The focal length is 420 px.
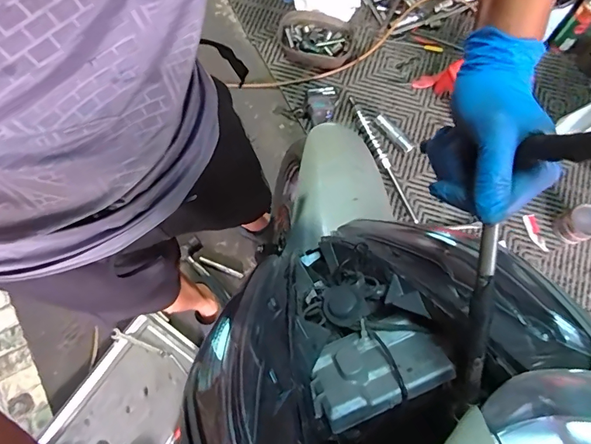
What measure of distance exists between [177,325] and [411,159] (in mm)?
920

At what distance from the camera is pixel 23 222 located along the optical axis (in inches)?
13.96

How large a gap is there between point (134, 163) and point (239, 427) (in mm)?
247

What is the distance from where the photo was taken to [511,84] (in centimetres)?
28.3

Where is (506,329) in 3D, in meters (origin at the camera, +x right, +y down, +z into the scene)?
(0.180, 0.092, 0.355)

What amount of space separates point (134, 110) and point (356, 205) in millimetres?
363

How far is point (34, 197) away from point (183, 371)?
1.005 m

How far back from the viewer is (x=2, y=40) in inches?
8.57

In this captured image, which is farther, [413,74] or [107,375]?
[413,74]

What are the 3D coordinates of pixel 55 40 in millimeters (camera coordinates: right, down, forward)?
(-132, -100, 228)

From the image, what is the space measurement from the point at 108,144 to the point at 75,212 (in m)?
0.076

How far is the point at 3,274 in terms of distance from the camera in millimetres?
422

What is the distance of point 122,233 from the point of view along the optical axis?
1.474ft

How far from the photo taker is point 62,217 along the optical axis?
1.189ft

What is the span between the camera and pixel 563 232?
1.252m

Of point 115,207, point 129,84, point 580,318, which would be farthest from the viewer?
point 115,207

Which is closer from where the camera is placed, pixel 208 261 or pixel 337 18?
pixel 208 261

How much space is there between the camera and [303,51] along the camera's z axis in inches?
58.23

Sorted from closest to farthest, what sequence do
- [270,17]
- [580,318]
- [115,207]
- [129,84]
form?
[129,84] < [580,318] < [115,207] < [270,17]

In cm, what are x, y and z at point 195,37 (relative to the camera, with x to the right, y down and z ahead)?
(-7.4, -13.7, 30.8)

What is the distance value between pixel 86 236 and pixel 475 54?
1.289 ft

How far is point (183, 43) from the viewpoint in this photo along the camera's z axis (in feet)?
1.003

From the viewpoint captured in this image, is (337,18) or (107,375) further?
(337,18)
